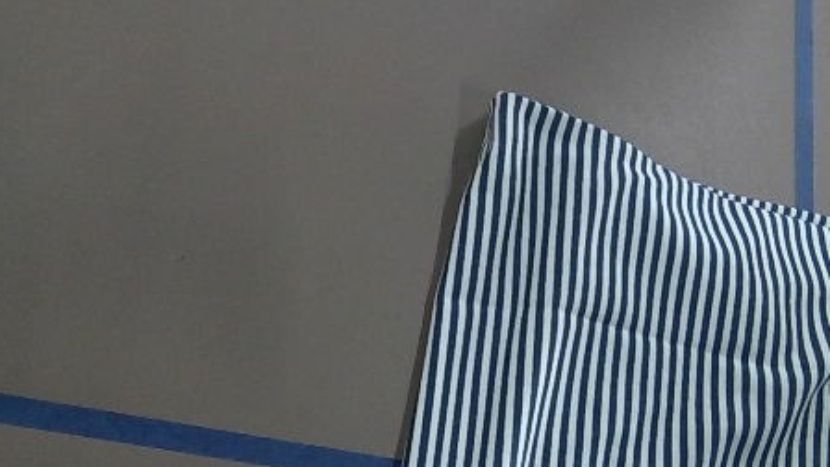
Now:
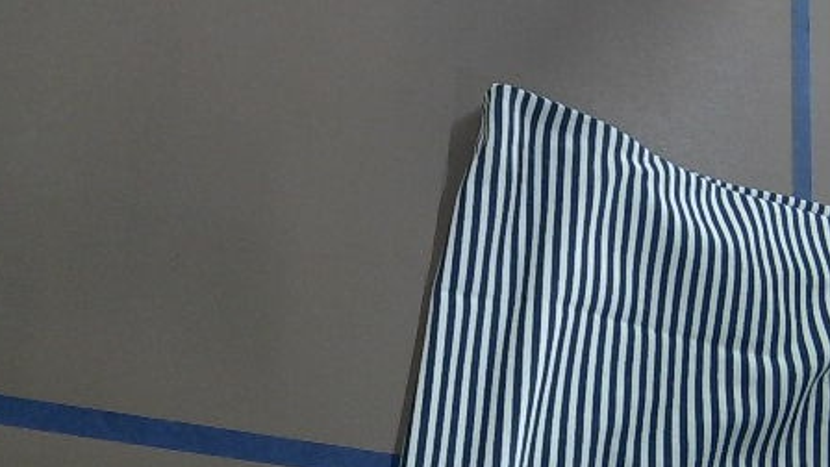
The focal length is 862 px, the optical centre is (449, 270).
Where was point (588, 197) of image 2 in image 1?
[591, 205]
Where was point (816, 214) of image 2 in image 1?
[817, 225]
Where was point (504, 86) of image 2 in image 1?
[509, 94]
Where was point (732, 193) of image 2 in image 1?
[734, 203]
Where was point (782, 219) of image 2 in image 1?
[784, 230]
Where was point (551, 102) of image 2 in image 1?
[555, 111]
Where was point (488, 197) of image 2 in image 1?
[491, 203]
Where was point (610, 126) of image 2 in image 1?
[613, 136]
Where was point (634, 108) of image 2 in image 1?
[637, 118]
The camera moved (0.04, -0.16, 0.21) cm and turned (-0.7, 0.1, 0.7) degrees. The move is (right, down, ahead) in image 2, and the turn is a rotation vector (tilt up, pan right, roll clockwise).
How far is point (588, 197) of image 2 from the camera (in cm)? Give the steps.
In image 1: (591, 205)
Lens distortion: small
With the camera's turn undone = (591, 205) rotated by (0.7, -0.1, -0.7) degrees = (589, 193)
Parallax in y = 193 - 197 = -4 px, too small to triangulate
Estimated depth: about 36.1 cm
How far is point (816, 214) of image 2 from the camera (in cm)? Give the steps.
In image 1: (817, 225)
Lens distortion: small
With the camera's turn undone = (817, 225) rotated by (0.7, -0.1, -0.7) degrees = (815, 210)
Parallax in y = 210 - 214 = -4 px, too small to triangulate
Estimated depth: about 39.3 cm
